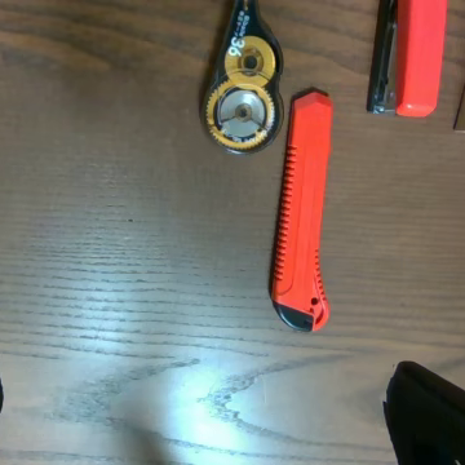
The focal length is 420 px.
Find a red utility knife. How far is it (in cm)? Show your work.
Position in the image: (299, 296)
Edges: (299, 330), (303, 96)
Size in the image = √((303 - 299)² + (330 - 96)²) = 234 px
True size ≈ 14.5 cm
Distance = focal length × true size / size in the image = 420 × 14.5 / 234 = 26.0 cm
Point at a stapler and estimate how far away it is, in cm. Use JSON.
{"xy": [404, 76], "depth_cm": 21.9}
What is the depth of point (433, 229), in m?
0.284
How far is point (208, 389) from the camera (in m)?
0.291
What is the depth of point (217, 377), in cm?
29.0
